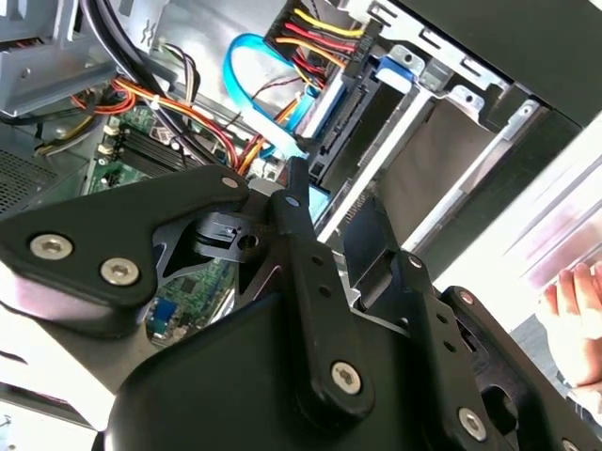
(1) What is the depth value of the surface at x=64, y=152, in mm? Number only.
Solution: 361
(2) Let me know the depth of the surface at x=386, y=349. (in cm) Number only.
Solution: 8.4
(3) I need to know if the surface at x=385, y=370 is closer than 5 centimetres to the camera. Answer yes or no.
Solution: No.
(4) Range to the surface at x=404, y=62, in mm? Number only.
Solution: 169
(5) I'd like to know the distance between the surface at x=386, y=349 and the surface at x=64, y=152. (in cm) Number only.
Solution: 38.6
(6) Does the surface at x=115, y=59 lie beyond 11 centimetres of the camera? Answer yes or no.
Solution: Yes.
